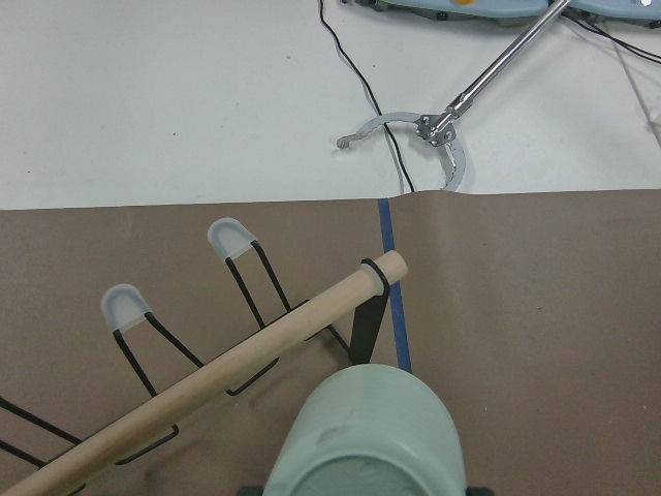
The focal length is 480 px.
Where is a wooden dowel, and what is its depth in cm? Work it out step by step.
Position in the image: (228, 373)
Edge pixels: (184, 378), (201, 405)
Span in pixels = √((201 - 184)² + (405 - 378)²) = 32 px
True span ≈ 1.3 cm
Distance = focal length · true span / span in pixels = 480 · 1.3 / 32 = 19.5 cm
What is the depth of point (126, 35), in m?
0.709
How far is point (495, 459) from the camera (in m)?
0.354
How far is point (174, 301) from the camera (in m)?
0.404
